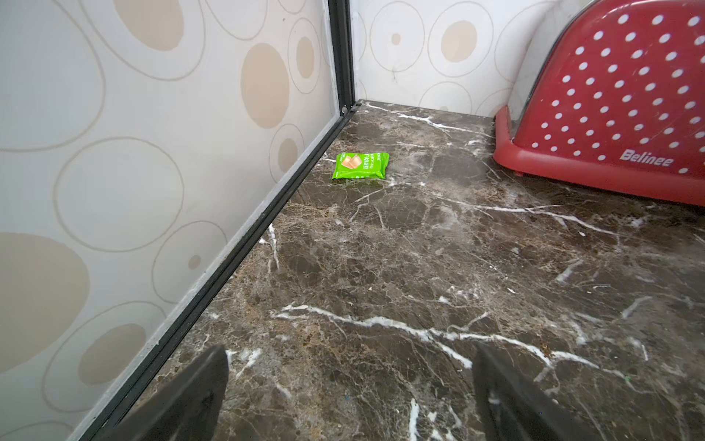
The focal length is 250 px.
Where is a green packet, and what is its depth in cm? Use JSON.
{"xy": [356, 166], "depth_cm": 36.7}
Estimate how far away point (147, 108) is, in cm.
23.3
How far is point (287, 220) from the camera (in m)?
0.331
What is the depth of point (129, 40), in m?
0.208
